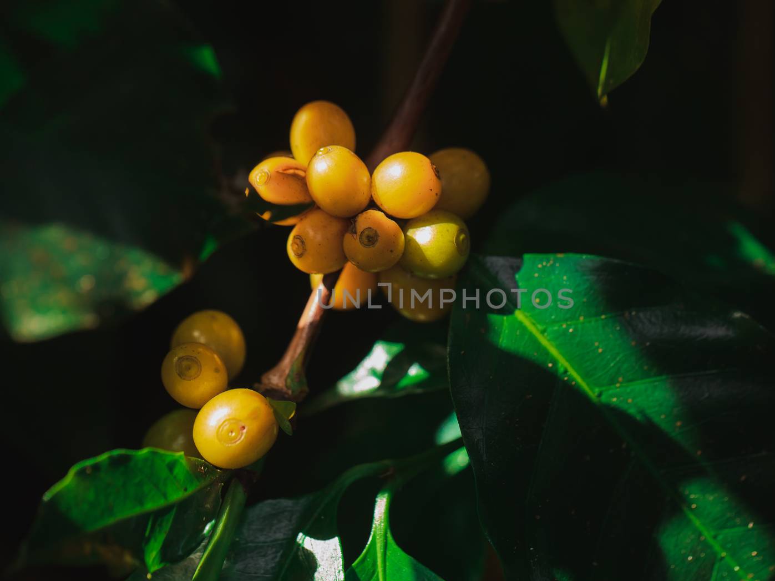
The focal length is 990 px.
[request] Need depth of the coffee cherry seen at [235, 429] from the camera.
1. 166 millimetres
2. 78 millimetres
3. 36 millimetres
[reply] 1
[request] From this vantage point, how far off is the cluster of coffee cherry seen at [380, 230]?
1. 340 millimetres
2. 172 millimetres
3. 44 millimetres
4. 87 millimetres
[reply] 2
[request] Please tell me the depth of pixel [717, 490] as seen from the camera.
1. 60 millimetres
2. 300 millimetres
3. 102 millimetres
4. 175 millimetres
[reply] 4
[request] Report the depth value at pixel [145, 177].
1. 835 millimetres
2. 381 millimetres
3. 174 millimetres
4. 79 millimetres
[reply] 3
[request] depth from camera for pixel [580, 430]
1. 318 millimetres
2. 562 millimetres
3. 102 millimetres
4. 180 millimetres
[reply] 4
